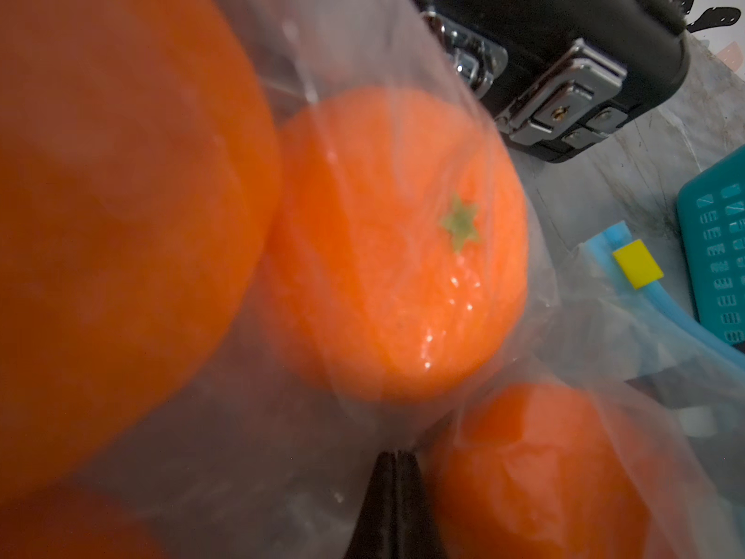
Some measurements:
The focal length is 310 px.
Prompt: what depth is the orange located at column 381, row 171 at
[inches] Leave out the unit.
Response: 2.5

Prompt: Report the orange located at column 381, row 171's offset above or below the gripper's aim line in the gripper frame. [inches]
Response: 3.1 up

